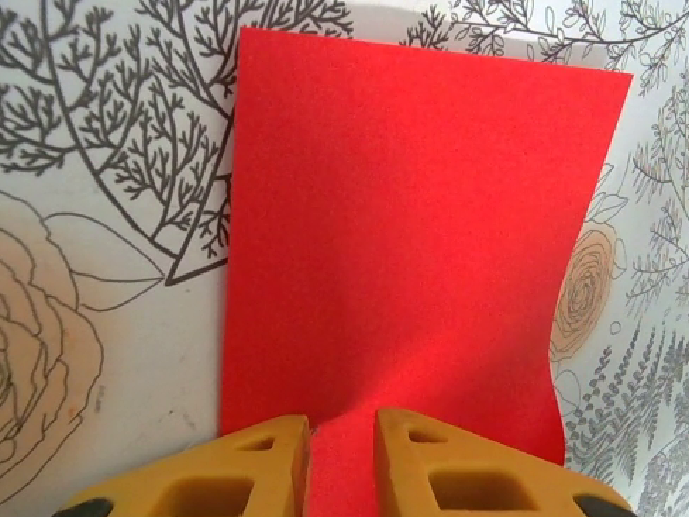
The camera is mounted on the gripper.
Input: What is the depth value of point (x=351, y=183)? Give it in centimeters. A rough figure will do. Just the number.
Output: 8
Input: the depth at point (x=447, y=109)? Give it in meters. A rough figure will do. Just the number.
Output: 0.09
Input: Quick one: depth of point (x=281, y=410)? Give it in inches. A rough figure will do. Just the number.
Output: 4
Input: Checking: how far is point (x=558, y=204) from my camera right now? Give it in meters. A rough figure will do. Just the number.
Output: 0.12
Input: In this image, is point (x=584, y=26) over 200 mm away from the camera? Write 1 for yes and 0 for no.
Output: 0
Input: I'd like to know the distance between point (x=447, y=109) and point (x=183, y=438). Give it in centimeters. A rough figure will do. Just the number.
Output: 7
